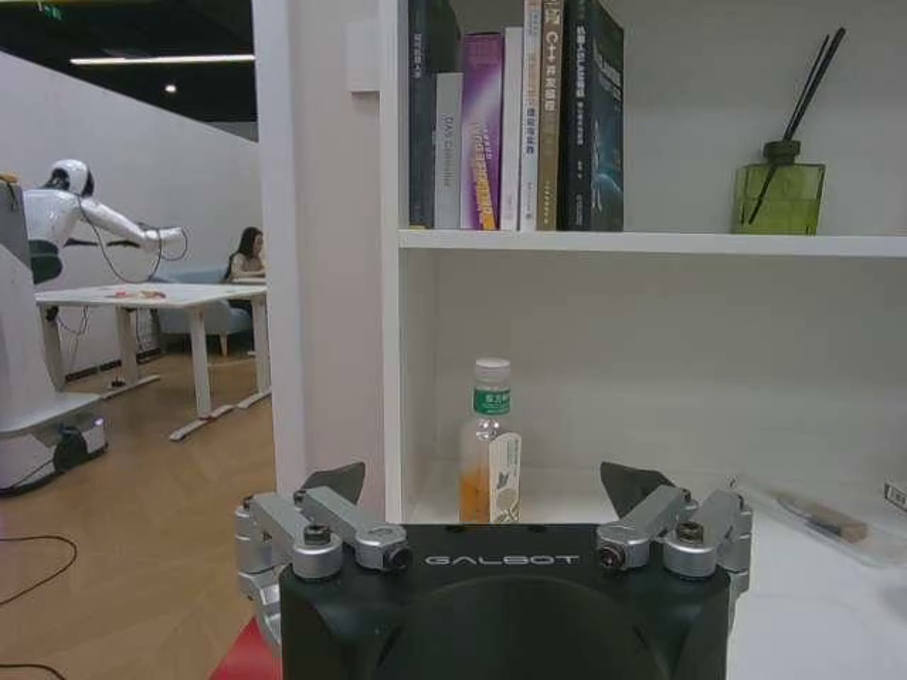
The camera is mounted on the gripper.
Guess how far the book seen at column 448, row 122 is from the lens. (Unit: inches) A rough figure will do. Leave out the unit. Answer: 24
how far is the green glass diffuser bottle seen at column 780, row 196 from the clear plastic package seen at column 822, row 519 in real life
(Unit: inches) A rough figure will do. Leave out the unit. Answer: 16
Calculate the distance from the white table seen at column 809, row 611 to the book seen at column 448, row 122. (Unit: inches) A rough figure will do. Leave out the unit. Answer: 24
